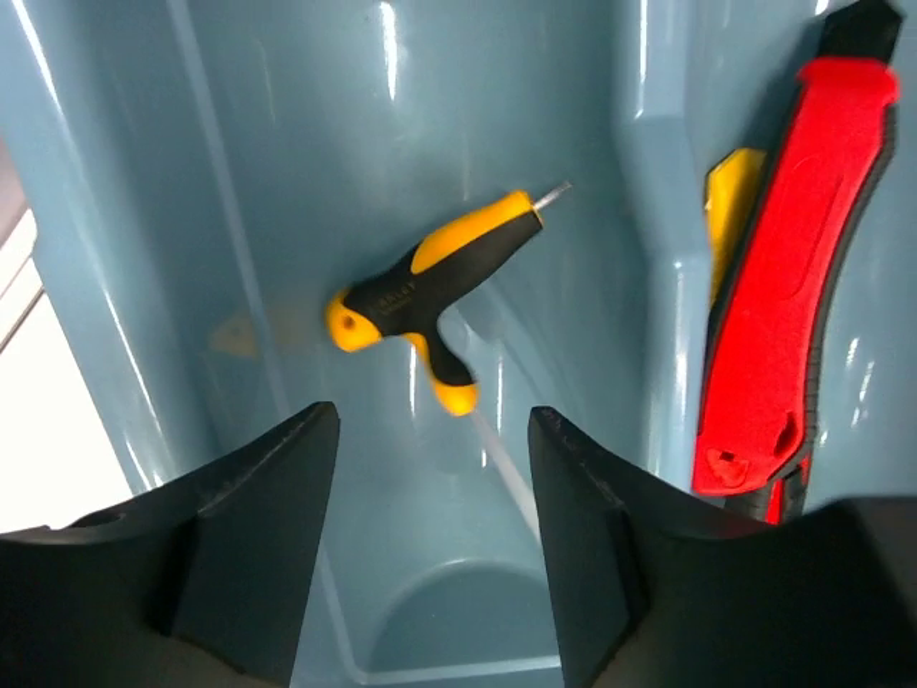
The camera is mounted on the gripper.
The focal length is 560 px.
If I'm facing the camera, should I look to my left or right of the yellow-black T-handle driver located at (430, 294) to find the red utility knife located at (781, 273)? Left.
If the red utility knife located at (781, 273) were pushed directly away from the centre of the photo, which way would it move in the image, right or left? Right.
